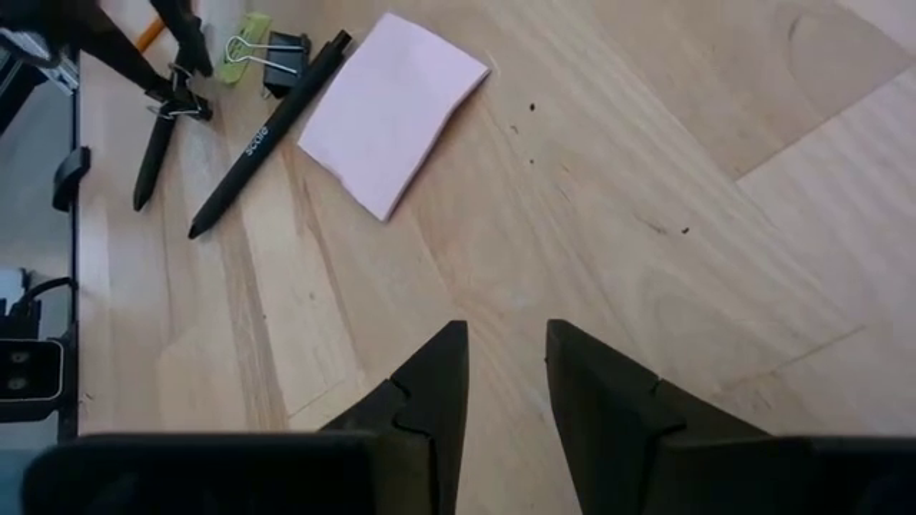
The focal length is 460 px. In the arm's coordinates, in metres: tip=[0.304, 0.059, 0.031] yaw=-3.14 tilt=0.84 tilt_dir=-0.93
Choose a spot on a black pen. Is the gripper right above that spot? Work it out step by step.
Black pen: pixel (329, 59)
Going straight down, the gripper lands at: (567, 351)
Offset right in the picture ≈ -0.111 m
Offset up in the picture ≈ 0.149 m
Picture right, in the arm's axes = (cos(yaw), sin(yaw)) = (cos(-3.14), sin(-3.14)) = (-1.000, -0.002)
Picture up, in the arm's axes = (-sin(yaw), cos(yaw)) = (0.002, -1.000)
Move = offset right × picture right + offset up × picture up = -0.111 × (-1.000, -0.002) + 0.149 × (0.002, -1.000) = (0.111, -0.149) m
Target = tip + move = (0.304, 0.059) + (0.111, -0.149) = (0.415, -0.090) m
Distance to move = √(0.111² + (-0.149)²) = 0.186 m
Lined up (within 0.02 m)? 0.186 ≥ 0.02, so no
